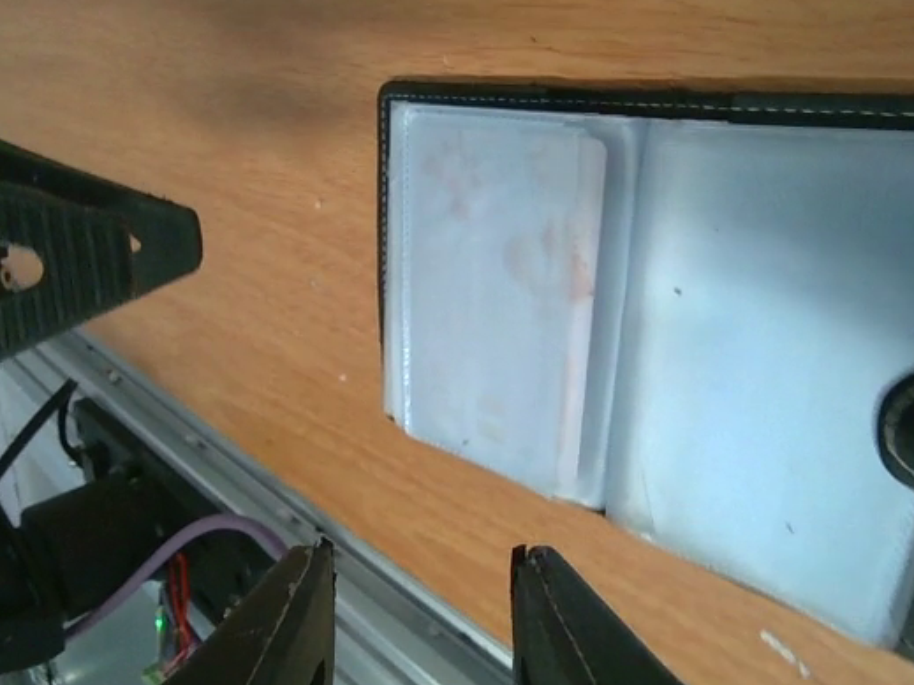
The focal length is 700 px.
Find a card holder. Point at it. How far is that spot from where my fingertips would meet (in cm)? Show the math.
Where the fingertips would meet: at (422, 582), depth ≈ 9.5 cm
Card holder: at (659, 301), depth ≈ 14.5 cm
Ahead = object depth - fingertip depth = 14.5 - 9.5 = 5.0 cm
Right of the fingertips ≈ 5.0 cm
Down from the fingertips ≈ -4.1 cm
Distance = √(ahead² + right² + down²) = √(5.0² + 5.0² + (-4.1)²) = 8.2 cm
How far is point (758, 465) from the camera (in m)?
0.139
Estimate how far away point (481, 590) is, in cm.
22.5
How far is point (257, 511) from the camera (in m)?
0.324
